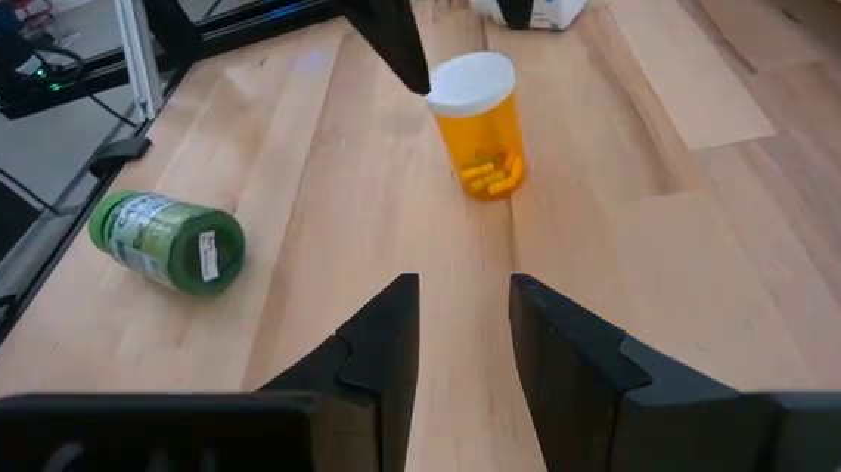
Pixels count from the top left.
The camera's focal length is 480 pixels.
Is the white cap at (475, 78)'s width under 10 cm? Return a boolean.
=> true
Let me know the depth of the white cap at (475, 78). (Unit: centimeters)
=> 22.4
